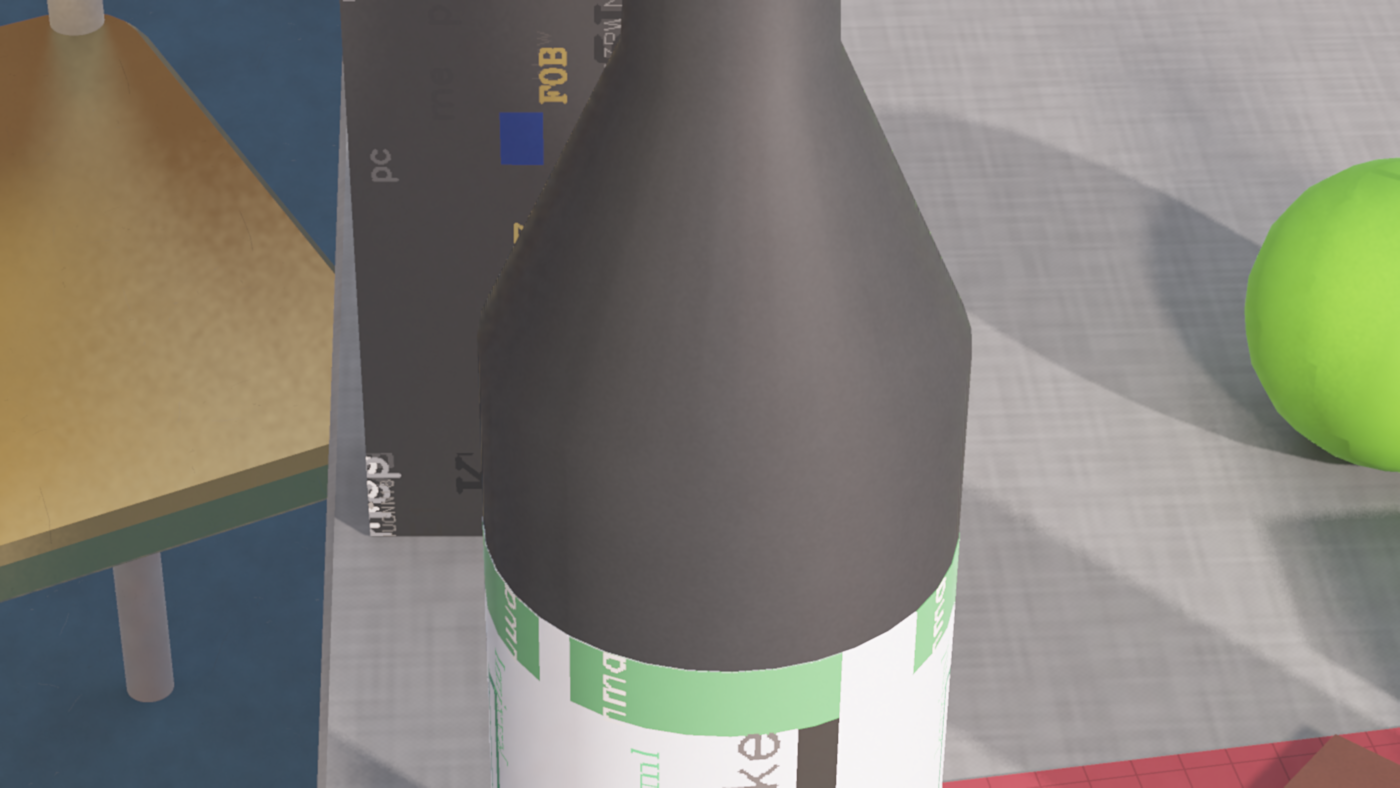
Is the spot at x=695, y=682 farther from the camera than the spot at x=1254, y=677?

no

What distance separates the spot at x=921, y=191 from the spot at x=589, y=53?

Best guess: 21.1 centimetres.

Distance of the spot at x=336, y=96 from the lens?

The spot at x=336, y=96 sits about 261.1 centimetres away.

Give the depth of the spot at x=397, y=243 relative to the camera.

I'd say 73.5 centimetres.

